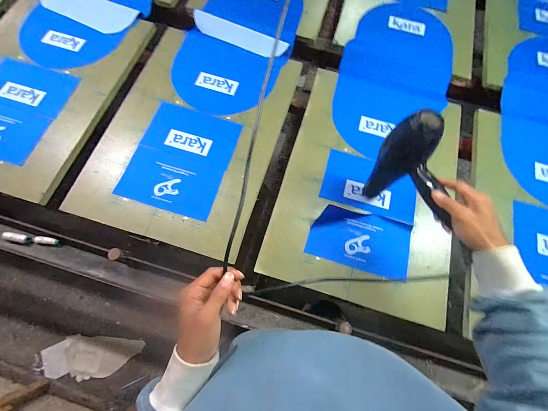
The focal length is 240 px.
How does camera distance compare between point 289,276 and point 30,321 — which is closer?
point 289,276

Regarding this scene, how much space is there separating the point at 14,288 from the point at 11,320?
159mm

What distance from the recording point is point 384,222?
60.2cm

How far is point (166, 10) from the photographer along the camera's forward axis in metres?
0.88

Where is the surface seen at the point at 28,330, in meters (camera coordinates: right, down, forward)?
(-1.219, 0.623, 1.227)

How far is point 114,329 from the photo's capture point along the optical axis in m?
1.29

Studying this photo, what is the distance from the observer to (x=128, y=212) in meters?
0.60

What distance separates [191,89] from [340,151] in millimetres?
474

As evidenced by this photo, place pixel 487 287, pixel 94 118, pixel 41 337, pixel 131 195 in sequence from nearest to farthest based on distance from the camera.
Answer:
pixel 487 287, pixel 131 195, pixel 94 118, pixel 41 337

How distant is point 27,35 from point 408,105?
1178 mm

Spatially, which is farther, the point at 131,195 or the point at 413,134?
the point at 131,195

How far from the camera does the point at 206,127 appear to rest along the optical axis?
0.68 meters

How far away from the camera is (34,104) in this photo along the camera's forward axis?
28.56 inches

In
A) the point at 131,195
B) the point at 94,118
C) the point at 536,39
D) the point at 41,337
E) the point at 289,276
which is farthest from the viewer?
the point at 41,337

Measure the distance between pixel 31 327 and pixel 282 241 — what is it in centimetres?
149.8

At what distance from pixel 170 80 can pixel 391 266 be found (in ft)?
2.63

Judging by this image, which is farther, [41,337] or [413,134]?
[41,337]

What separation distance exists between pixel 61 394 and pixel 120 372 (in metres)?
0.22

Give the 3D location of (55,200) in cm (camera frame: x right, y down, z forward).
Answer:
(-54.3, -1.4, 61.4)

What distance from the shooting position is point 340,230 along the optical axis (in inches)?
23.45

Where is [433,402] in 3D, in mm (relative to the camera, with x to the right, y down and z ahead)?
(164, 201, 244)

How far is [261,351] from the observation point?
0.35 meters

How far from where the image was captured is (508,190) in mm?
615
